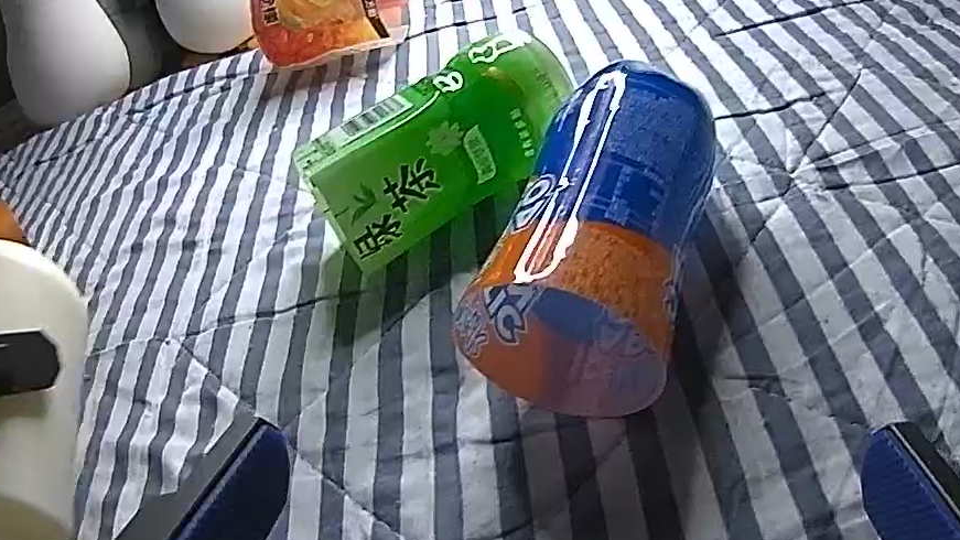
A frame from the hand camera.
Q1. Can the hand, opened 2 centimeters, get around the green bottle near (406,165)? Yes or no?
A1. no

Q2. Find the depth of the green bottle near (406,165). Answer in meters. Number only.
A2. 0.27

